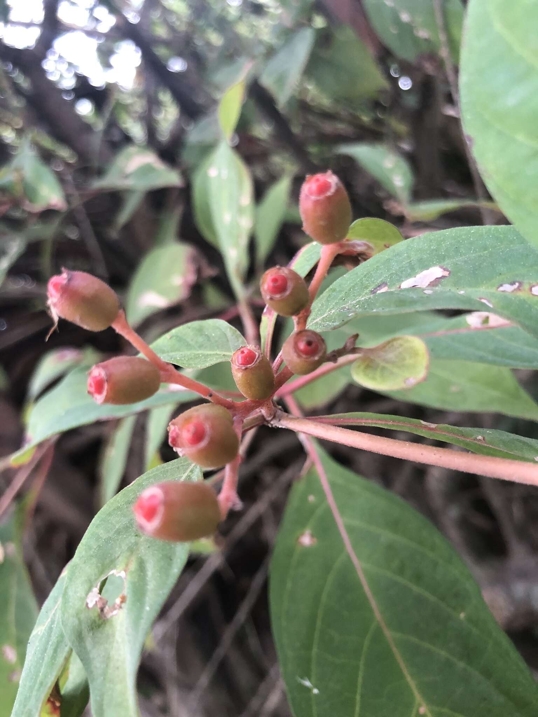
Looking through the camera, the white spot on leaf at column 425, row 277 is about 73 millimetres away.
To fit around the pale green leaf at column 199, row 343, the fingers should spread 6 millimetres.
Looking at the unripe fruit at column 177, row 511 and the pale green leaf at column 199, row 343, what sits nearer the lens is the unripe fruit.
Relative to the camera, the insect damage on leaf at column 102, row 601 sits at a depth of 72 millimetres.
